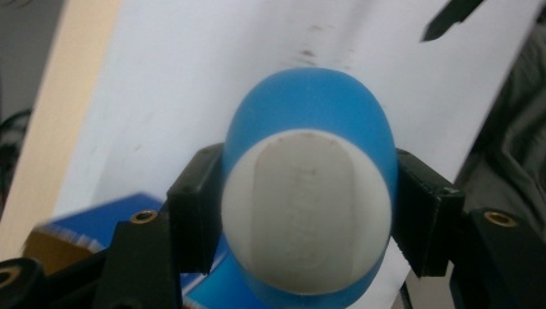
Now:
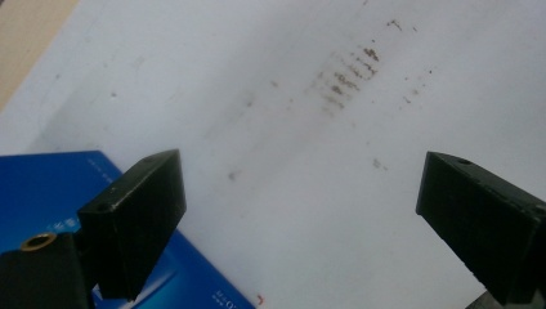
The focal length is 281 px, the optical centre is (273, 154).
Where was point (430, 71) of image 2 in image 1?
[351, 50]
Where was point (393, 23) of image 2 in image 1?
[315, 28]
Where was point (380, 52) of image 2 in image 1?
[312, 49]
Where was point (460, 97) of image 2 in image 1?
[377, 59]
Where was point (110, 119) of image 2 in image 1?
[141, 166]
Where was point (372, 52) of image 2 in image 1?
[307, 51]
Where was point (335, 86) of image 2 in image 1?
hidden
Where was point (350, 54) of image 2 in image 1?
[293, 58]
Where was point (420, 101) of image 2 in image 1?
[352, 72]
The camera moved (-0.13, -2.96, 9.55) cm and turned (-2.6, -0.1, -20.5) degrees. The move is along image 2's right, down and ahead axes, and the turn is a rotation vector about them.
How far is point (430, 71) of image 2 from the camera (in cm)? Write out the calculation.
Match in image 1: (351, 50)
Lens distortion: small
Corrected for the turn = (351, 50) rotated by (2.6, 0.1, 20.5) degrees = (387, 70)
Parallax in x = 387 - 430 = -43 px
Pixels from centre = 387 - 273 = 114 px
Depth = (focal length × move right - pixels from centre × move ahead) / parallax = (281 × (-0.13) - 114 × 9.55) / (-43) = (-36.53 - 1088.7) / (-43) = -1125.23 / (-43) = 26.2 cm
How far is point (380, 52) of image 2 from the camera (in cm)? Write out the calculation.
Match in image 1: (312, 49)
Lens distortion: small
Corrected for the turn = (312, 49) rotated by (2.6, 0.1, 20.5) degrees = (350, 55)
Parallax in x = 350 - 380 = -30 px
Pixels from centre = 350 - 273 = 77 px
Depth = (focal length × move right - pixels from centre × move ahead) / parallax = (281 × (-0.13) - 77 × 9.55) / (-30) = (-36.53 - 735.35) / (-30) = -771.88 / (-30) = 25.7 cm
